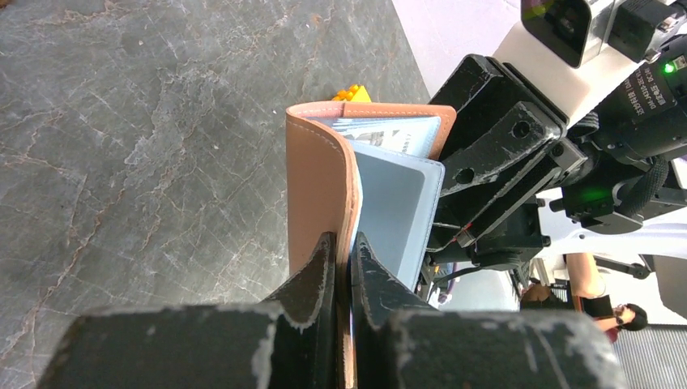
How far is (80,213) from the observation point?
0.563 ft

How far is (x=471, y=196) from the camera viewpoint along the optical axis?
197 mm

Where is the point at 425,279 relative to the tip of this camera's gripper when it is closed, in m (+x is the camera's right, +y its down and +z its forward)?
(0.103, 0.092, 0.311)

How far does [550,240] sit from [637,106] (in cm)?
23.0

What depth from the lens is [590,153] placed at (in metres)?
0.233

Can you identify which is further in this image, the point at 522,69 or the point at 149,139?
the point at 149,139

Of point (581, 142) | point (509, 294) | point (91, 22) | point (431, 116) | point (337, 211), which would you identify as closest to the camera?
point (337, 211)

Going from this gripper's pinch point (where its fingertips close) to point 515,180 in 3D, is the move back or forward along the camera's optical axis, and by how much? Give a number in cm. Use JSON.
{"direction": "forward", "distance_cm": 3.2}

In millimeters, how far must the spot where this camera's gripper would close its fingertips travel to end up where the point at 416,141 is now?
65

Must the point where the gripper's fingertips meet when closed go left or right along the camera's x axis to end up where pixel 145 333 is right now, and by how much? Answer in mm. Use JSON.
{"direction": "left", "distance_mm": 17}

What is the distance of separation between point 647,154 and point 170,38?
305 mm

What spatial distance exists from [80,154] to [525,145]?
0.715 feet

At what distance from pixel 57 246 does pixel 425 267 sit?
39.1 centimetres

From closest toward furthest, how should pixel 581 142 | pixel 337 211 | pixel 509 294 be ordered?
pixel 337 211, pixel 581 142, pixel 509 294

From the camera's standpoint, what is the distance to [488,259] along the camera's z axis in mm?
415

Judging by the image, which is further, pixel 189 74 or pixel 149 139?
pixel 189 74

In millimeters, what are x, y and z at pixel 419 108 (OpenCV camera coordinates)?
(33, -41, 165)

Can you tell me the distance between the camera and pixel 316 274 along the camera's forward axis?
9.7cm

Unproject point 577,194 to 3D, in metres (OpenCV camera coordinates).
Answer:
(0.175, 0.000, 0.267)

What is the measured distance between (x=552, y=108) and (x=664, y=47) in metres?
0.074

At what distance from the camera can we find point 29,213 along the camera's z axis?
15.6 cm

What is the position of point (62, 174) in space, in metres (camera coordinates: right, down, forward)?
(-0.139, -0.010, 0.168)

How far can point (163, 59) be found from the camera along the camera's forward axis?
0.726ft

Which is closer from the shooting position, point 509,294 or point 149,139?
point 149,139

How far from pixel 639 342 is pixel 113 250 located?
4.558 m

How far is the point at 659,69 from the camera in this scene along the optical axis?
18.2 cm

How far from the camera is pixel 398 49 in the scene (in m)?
0.558
